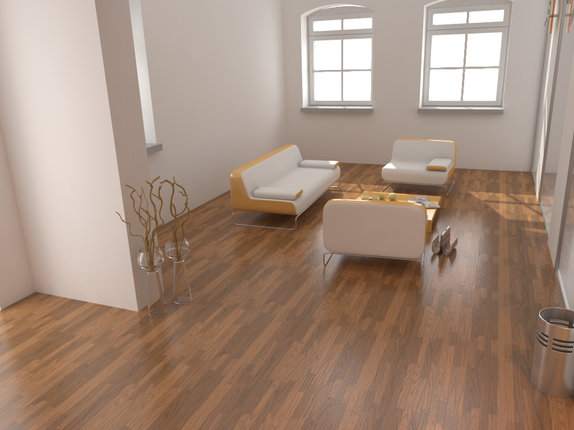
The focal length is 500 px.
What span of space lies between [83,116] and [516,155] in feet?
22.5

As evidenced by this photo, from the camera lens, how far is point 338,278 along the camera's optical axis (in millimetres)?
4483

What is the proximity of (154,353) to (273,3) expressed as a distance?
683cm

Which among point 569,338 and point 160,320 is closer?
point 569,338

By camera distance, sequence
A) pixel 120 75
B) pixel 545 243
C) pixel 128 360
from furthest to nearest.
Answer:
pixel 545 243, pixel 120 75, pixel 128 360

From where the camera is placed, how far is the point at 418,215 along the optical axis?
14.1 ft

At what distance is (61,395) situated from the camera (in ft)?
9.95

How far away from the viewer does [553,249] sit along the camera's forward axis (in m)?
4.67

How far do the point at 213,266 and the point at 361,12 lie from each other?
591 centimetres

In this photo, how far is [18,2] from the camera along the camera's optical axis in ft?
11.6

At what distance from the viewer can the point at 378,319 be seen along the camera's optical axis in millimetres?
3763

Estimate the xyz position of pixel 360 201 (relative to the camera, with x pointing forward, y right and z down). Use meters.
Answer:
(4.46, 0.66, -0.12)

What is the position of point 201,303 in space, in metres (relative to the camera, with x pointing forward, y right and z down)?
(4.11, -0.71, 0.73)

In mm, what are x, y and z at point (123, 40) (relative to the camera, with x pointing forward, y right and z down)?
(3591, -1180, -1265)

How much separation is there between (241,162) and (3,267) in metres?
4.29

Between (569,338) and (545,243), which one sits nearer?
(569,338)

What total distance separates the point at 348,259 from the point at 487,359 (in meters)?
1.86

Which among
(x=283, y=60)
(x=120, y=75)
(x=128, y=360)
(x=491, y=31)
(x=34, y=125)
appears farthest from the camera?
(x=283, y=60)

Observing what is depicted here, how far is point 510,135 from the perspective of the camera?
8028 mm

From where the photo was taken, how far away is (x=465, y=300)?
158 inches

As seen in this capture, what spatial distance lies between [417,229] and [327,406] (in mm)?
1983

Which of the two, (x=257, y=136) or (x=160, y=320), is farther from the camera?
(x=257, y=136)

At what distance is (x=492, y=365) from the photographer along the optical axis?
317cm
